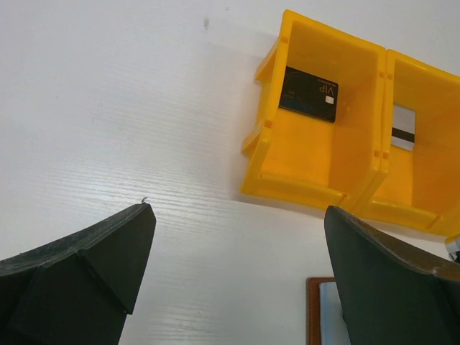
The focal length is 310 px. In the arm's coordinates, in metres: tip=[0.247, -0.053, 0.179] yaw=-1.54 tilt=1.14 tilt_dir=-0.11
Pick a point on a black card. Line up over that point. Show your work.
Black card: at (307, 98)
Going straight down, the gripper lands at: (196, 230)
Error right in the picture ≈ 0.124 m
Error up in the picture ≈ 0.157 m
Picture right, in the arm's axes = (cos(yaw), sin(yaw)) = (cos(-1.54), sin(-1.54)) = (0.031, -1.000)
Picture up, in the arm's axes = (-sin(yaw), cos(yaw)) = (1.000, 0.031)
Move = error right × picture right + error up × picture up = 0.124 × (0.031, -1.000) + 0.157 × (1.000, 0.031) = (0.161, -0.119) m
Goal = tip + move = (0.247, -0.053) + (0.161, -0.119) = (0.408, -0.172) m
Length of the move = √(0.161² + (-0.119)²) = 0.200 m
Lined up before moving (within 0.02 m)? 0.200 ≥ 0.02, so no
